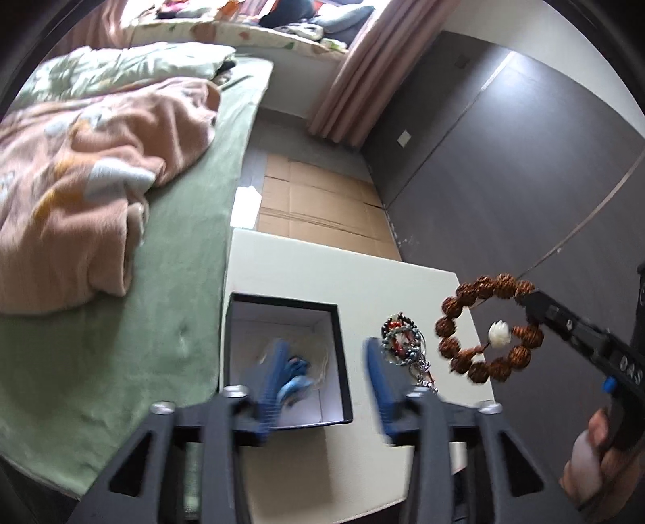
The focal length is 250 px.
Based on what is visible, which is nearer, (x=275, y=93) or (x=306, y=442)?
(x=306, y=442)

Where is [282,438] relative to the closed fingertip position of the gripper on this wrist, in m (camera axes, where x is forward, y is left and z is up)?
(0.074, 0.040, -0.119)

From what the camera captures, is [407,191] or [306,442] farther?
[407,191]

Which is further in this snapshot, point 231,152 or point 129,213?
point 231,152

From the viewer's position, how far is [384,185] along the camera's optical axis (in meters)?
1.379

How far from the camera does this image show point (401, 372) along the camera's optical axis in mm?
89

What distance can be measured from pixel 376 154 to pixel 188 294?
1600 mm

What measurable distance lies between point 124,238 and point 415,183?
1237 mm

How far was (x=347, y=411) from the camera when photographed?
193 millimetres

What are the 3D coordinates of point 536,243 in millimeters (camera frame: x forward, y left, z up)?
(557, -659, 113)

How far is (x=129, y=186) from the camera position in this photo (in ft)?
0.699

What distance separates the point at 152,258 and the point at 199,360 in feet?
0.434

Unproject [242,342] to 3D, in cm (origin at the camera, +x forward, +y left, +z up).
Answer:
(23.8, 8.4, -6.3)

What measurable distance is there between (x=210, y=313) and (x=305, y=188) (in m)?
1.049

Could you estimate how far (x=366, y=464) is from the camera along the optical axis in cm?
21.6

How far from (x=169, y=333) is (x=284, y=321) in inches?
4.86

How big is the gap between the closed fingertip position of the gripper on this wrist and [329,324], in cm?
11.0

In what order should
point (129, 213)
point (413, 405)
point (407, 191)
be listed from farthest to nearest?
point (407, 191), point (129, 213), point (413, 405)

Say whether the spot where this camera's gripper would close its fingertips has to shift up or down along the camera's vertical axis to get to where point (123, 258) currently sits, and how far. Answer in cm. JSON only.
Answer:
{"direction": "up", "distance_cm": 5.6}

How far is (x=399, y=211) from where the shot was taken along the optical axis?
1.232 metres

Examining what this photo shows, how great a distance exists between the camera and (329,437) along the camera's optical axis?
8.77 inches

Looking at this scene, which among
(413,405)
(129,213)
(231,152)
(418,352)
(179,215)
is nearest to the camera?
(413,405)

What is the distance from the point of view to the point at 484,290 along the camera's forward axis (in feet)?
0.518

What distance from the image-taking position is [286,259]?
0.324 metres

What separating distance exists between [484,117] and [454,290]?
34.05 inches

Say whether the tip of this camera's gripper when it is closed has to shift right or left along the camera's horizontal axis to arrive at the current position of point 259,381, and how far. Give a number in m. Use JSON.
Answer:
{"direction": "left", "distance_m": 0.024}

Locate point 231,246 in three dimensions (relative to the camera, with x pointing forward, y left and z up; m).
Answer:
(0.297, 0.117, 0.042)
